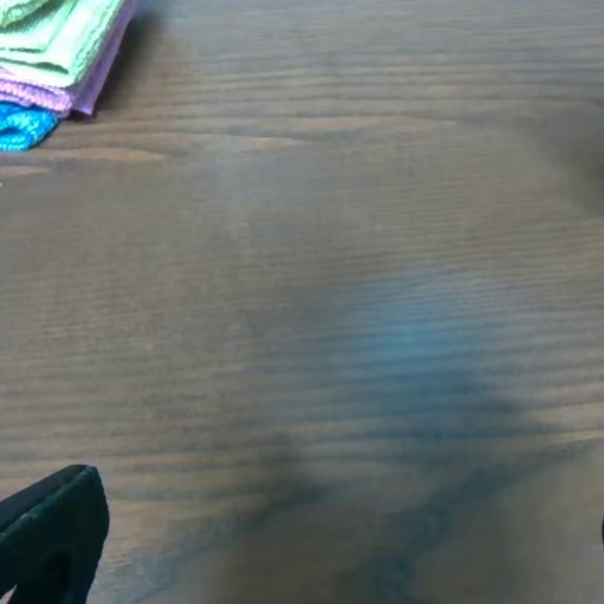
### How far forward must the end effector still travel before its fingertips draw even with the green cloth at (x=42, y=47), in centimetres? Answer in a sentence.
To be level with the green cloth at (x=42, y=47), the gripper must still advance 21.2 centimetres.

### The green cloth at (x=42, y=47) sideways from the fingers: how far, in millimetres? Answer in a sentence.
The left/right gap between the gripper fingers and the green cloth at (x=42, y=47) measures 146 millimetres left.

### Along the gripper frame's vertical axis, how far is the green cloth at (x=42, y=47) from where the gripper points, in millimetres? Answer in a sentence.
The up/down move of the end effector in its own frame that lines it up with the green cloth at (x=42, y=47) is 69 millimetres up.

